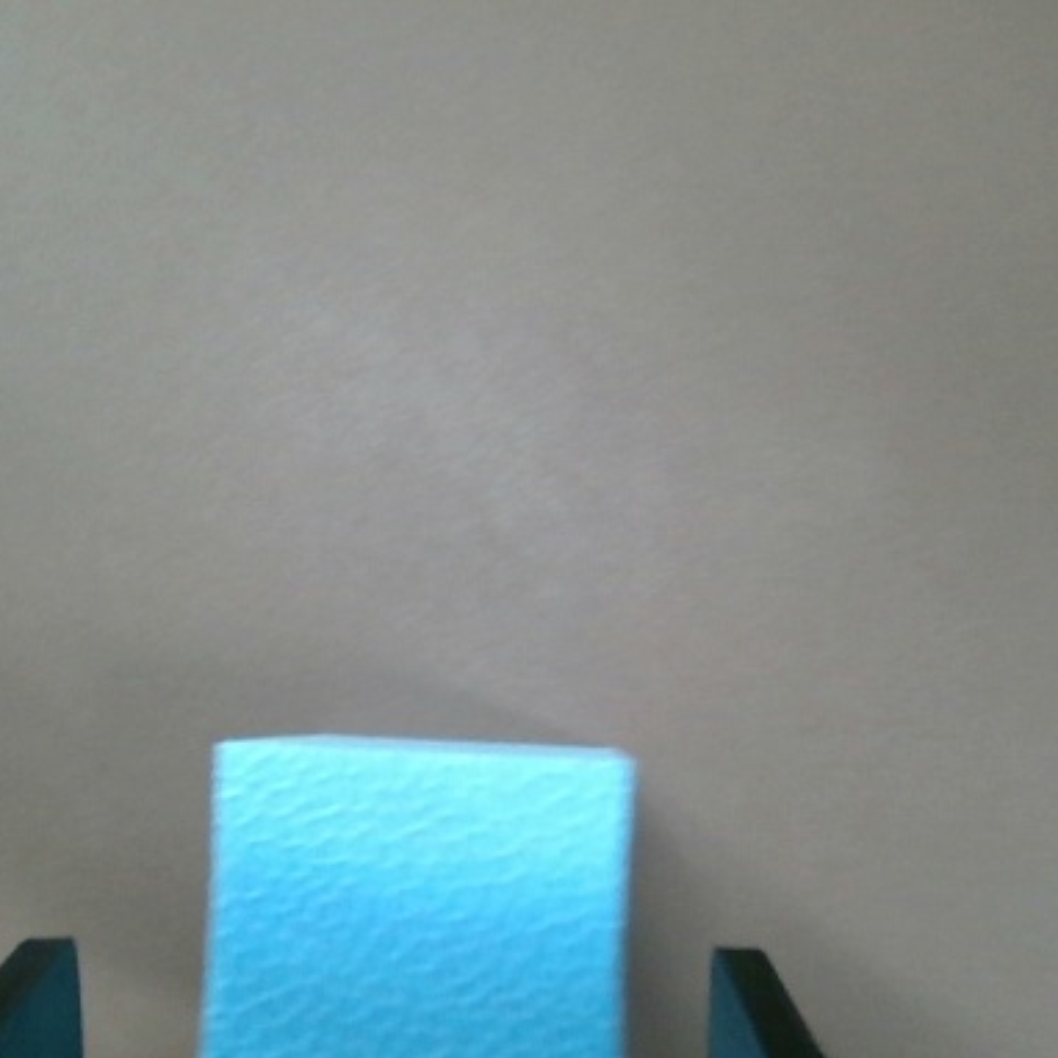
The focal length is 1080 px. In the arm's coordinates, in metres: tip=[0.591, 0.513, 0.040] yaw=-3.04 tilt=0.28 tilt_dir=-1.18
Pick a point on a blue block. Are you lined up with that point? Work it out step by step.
Blue block: pixel (416, 970)
Where the gripper would land: (404, 970)
Offset right in the picture: about 0.004 m
Offset up in the picture: about 0.004 m
Picture right, in the arm's axes = (cos(yaw), sin(yaw)) = (cos(-3.04), sin(-3.04)) = (-0.995, -0.101)
Picture up, in the arm's axes = (-sin(yaw), cos(yaw)) = (0.101, -0.995)
Move = offset right * picture right + offset up * picture up = 0.004 * (-0.995, -0.101) + 0.004 * (0.101, -0.995) = (-0.004, -0.004) m
New position = tip + move = (0.591, 0.513) + (-0.004, -0.004) = (0.587, 0.509) m
Length of the move = sqrt((-0.004)^2 + (-0.004)^2) = 0.006 m
Lined up (within 0.02 m)? 0.006 < 0.02, so yes
